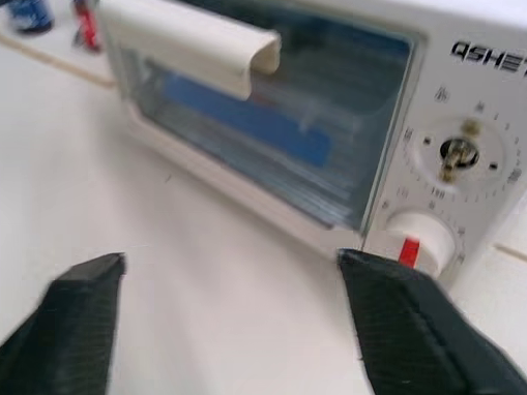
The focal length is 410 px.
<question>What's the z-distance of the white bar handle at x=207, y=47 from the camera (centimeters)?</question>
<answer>roughly 20.3 cm</answer>
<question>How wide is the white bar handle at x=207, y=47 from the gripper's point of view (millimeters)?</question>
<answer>roughly 34 mm</answer>
